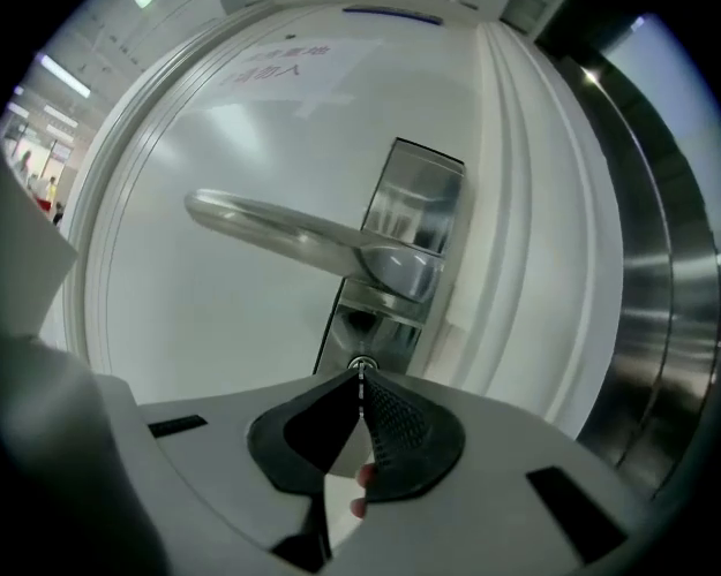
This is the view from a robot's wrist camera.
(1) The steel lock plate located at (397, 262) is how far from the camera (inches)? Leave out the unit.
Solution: 2.7
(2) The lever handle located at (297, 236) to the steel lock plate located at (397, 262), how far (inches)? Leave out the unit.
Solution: 1.6
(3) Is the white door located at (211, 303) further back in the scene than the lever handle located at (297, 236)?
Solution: Yes
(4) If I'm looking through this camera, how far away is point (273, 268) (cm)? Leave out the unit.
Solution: 13.6
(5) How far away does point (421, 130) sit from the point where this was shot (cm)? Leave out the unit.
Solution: 13.2
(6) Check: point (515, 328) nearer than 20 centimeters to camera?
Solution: Yes
